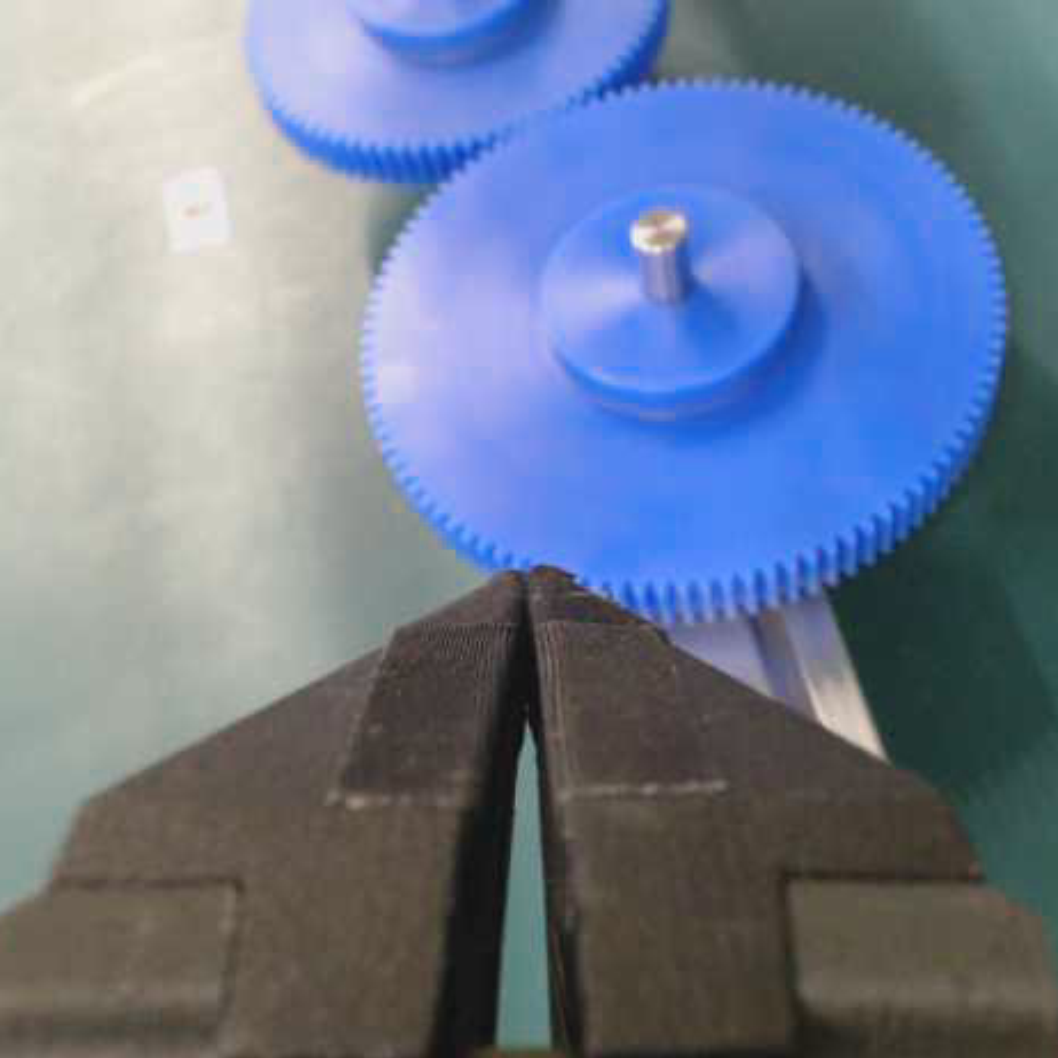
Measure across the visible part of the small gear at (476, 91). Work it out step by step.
True span ≈ 9.6 cm
Edges: (259, 91), (601, 91)
Apparent span = 601 - 259 = 342 px
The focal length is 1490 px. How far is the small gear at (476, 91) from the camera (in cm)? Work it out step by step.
Distance = focal length * true span / apparent span = 1490 * 9.6 / 342 = 41.8 cm
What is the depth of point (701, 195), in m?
0.346
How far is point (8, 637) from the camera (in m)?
0.395
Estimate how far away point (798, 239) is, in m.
0.346
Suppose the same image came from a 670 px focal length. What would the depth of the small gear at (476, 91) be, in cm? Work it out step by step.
Distance = focal length * true span / apparent span = 670 * 9.6 / 342 = 18.8 cm
